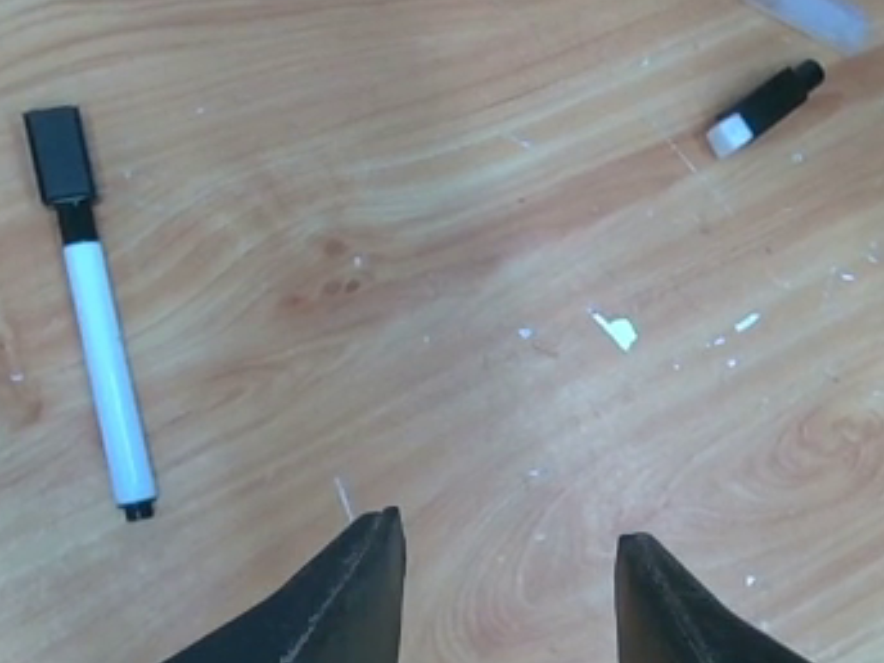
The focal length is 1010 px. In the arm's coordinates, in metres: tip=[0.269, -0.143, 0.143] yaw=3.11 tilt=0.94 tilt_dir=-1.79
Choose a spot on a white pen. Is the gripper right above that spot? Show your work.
White pen: pixel (57, 137)
Going straight down, the gripper lands at: (391, 500)
Gap right in the image ≈ -0.087 m
Gap up in the image ≈ 0.087 m
Image right, in the arm's axes = (cos(yaw), sin(yaw)) = (cos(3.11), sin(3.11)) = (-1.000, 0.032)
Image up, in the arm's axes = (-sin(yaw), cos(yaw)) = (-0.032, -1.000)
Move = gap right × image right + gap up × image up = -0.087 × (-1.000, 0.032) + 0.087 × (-0.032, -1.000) = (0.084, -0.090) m
New position = tip + move = (0.269, -0.143) + (0.084, -0.090) = (0.353, -0.233) m
Length of the move = √(0.084² + (-0.090)²) = 0.123 m
Lined up (within 0.02 m)? 0.123 ≥ 0.02, so no
